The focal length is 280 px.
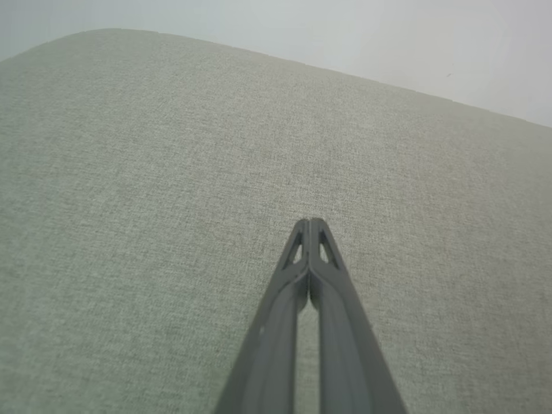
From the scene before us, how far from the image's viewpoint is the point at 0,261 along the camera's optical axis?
0.459 feet

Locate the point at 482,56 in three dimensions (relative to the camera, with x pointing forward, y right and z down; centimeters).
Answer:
(48.9, 39.2, -29.0)

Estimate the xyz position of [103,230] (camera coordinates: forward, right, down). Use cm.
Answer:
(15.5, -9.1, 1.3)

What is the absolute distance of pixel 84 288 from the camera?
0.445 feet

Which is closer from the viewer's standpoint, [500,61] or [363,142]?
[363,142]

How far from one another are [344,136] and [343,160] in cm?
3.5

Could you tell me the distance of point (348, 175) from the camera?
0.202 m

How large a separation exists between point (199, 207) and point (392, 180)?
13.9cm

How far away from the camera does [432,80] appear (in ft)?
1.753

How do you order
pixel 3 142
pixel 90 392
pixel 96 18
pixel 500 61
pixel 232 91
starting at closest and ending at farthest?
pixel 90 392 < pixel 3 142 < pixel 232 91 < pixel 500 61 < pixel 96 18

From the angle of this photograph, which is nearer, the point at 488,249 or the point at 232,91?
the point at 488,249

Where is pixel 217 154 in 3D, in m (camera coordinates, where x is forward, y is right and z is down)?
(0.202, -0.040, -0.037)

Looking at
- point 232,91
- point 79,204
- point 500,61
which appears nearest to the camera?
point 79,204

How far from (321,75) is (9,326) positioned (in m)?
0.351

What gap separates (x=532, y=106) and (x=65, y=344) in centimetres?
79.6

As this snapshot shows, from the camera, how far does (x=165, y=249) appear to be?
0.495 feet

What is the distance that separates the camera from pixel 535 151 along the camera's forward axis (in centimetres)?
27.6

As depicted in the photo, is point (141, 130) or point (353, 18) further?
point (353, 18)

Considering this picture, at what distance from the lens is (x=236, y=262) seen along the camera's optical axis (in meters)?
0.150

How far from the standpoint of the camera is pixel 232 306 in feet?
0.445

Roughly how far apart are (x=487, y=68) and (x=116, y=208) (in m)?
0.664

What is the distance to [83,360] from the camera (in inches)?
4.67

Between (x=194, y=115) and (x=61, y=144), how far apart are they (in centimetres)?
9.1
